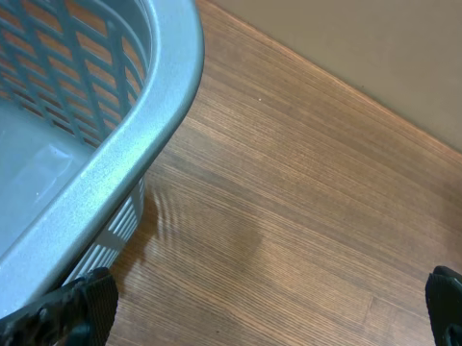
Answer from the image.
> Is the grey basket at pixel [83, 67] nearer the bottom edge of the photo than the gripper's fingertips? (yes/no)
no
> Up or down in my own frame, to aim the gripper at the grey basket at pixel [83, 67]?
up
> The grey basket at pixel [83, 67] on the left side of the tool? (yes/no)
yes
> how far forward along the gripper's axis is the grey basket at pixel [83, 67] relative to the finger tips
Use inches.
6.2 in
